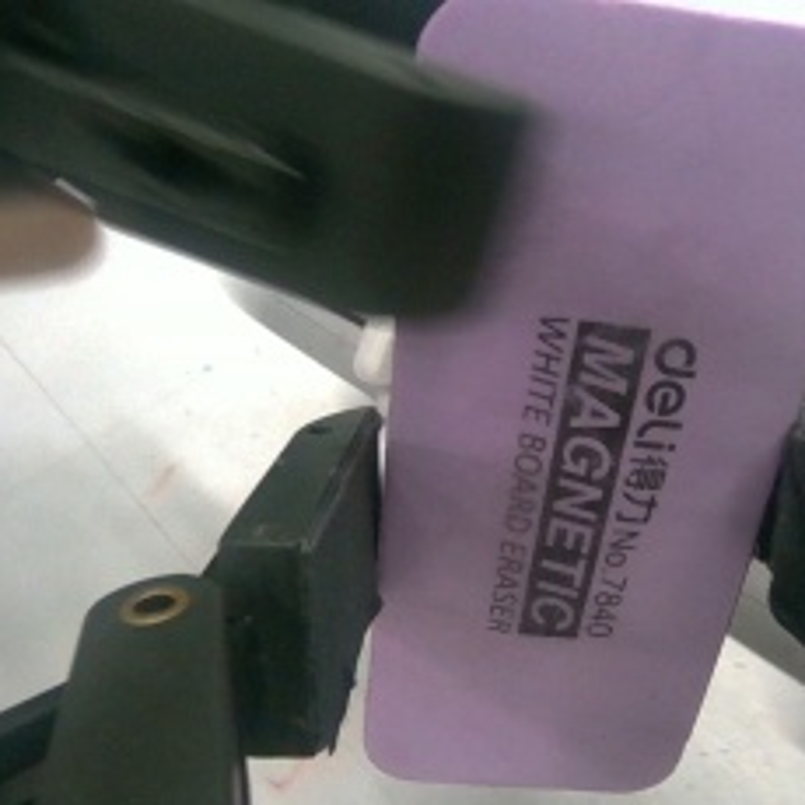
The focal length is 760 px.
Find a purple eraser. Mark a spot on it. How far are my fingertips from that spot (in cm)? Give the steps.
Where the fingertips would meet: at (566, 463), depth ~ 11.2 cm
Purple eraser: at (596, 393), depth ~ 8.3 cm
Ahead = object depth - fingertip depth = 8.3 - 11.2 = -2.9 cm
Right of the fingertips ~ 0.1 cm
Down from the fingertips ~ -0.9 cm
Total distance = sqrt(ahead**2 + right**2 + down**2) = sqrt((-2.9)**2 + 0.1**2 + (-0.9)**2) = 3.0 cm
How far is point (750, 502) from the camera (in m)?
0.089
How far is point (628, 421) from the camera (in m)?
0.084
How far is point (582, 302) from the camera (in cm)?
7.8
